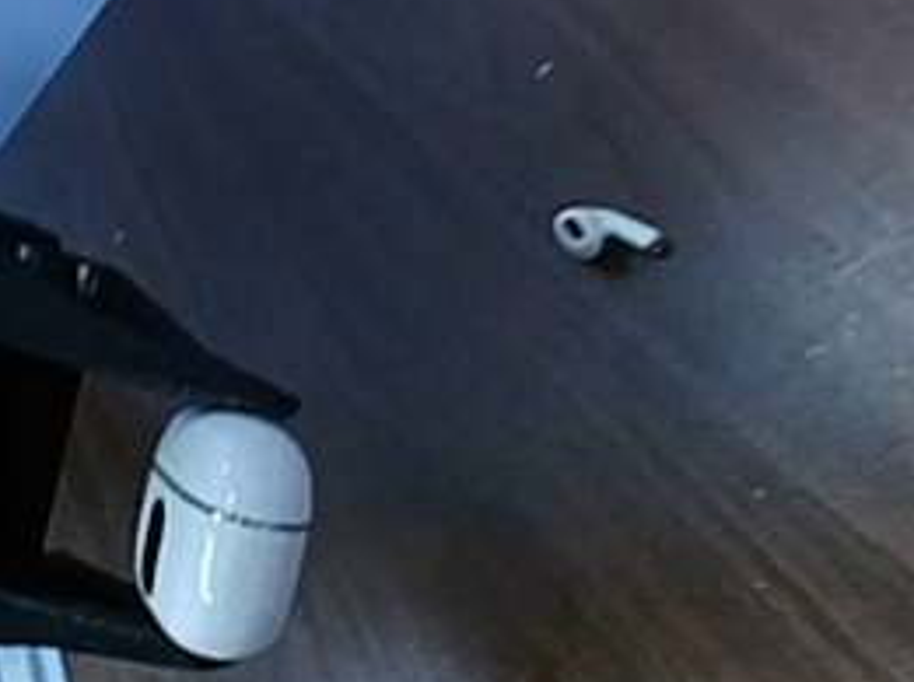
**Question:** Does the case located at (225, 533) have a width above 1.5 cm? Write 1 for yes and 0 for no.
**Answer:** 1

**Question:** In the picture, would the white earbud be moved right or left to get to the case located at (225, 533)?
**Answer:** left

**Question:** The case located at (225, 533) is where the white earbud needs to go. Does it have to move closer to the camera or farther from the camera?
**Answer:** closer

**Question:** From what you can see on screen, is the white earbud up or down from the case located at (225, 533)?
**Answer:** up

